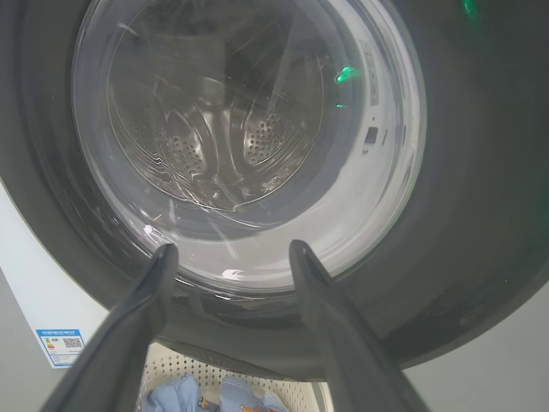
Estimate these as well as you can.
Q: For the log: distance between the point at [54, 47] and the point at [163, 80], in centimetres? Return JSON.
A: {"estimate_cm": 10.5}
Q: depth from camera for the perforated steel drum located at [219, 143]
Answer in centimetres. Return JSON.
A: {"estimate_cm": 35.2}
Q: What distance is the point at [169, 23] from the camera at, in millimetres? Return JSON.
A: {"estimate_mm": 262}
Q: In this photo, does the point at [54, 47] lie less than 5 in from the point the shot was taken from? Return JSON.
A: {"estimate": false}
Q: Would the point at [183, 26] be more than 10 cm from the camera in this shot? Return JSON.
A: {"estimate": true}
